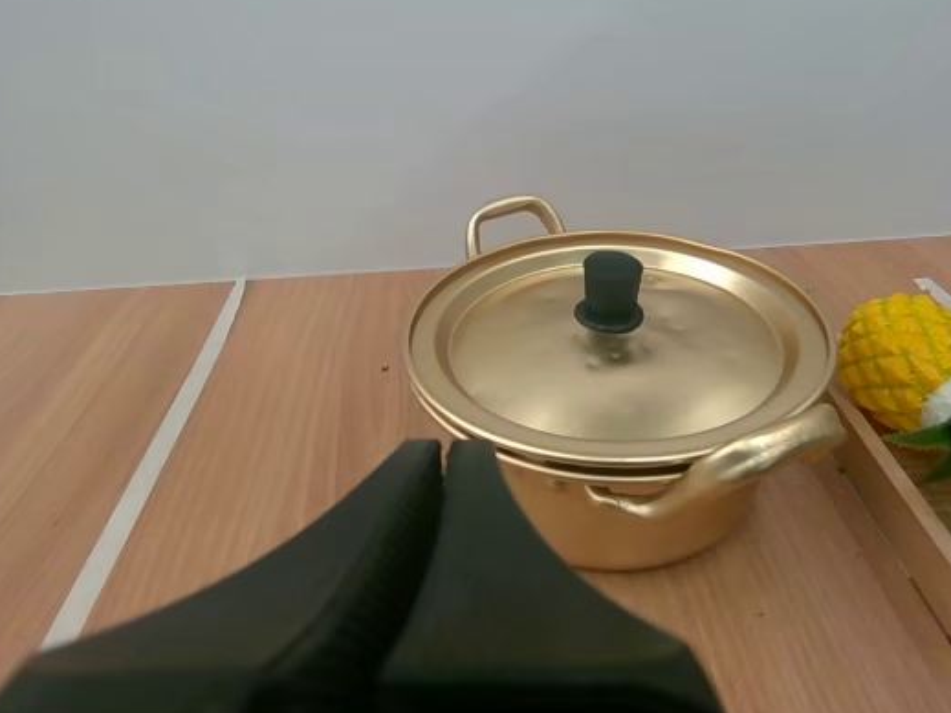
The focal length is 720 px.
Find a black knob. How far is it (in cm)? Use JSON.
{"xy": [611, 308], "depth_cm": 27.7}
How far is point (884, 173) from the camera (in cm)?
48.9
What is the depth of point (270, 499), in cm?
31.1
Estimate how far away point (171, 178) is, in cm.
45.1
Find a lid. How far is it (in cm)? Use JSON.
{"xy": [607, 349], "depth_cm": 27.0}
